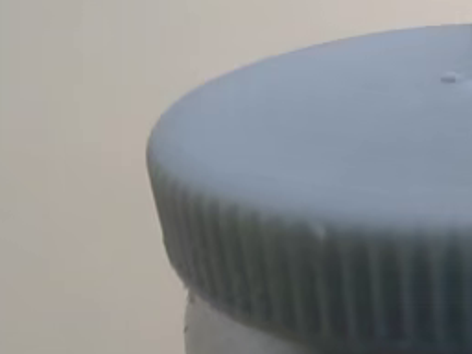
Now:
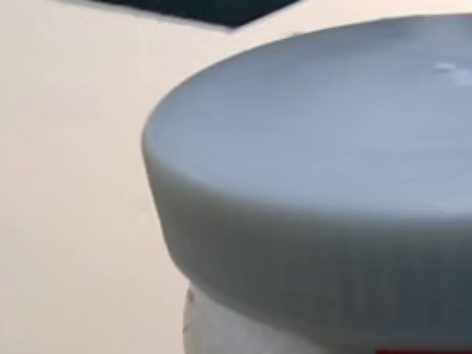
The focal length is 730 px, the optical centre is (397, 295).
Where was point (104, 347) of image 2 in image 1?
hidden
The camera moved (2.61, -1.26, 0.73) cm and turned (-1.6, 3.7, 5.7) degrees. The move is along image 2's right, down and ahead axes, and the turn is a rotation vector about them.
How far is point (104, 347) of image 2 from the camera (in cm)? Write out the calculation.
Same point in image 1: hidden, so can't triangulate
Depth ~ 26.1 cm
